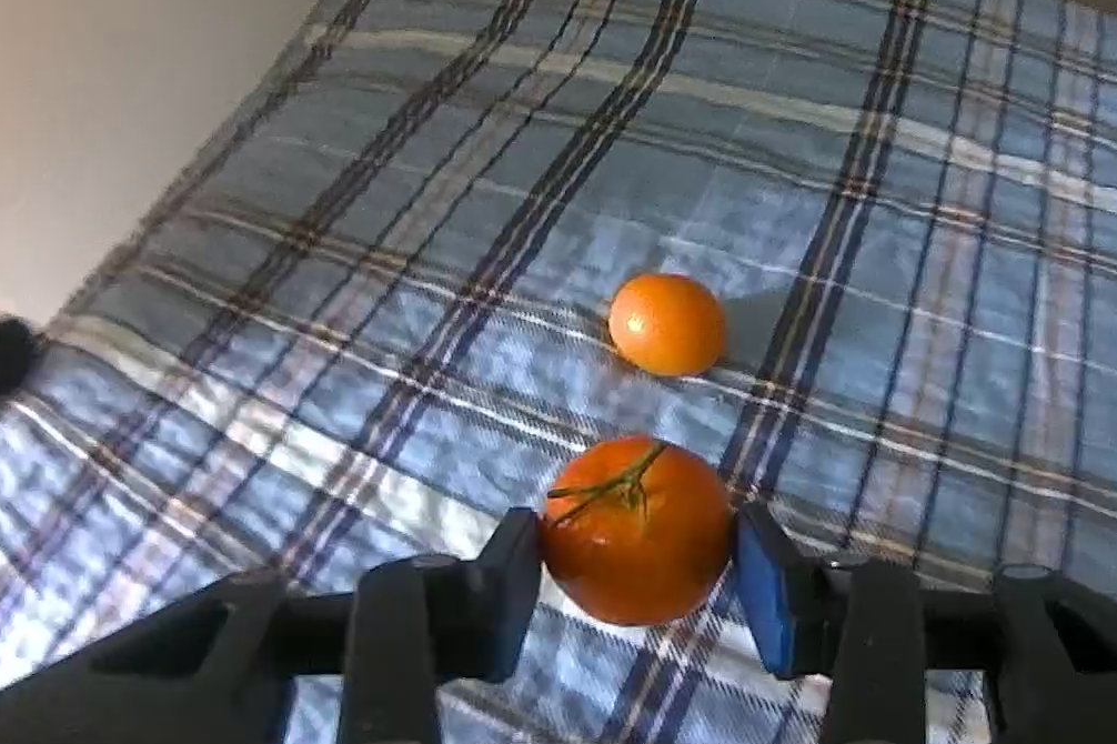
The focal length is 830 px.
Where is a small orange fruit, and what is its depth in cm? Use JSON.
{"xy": [664, 320], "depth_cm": 23.4}
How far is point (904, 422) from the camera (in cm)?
23.1
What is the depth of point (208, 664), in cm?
6.4
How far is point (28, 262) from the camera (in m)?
0.40
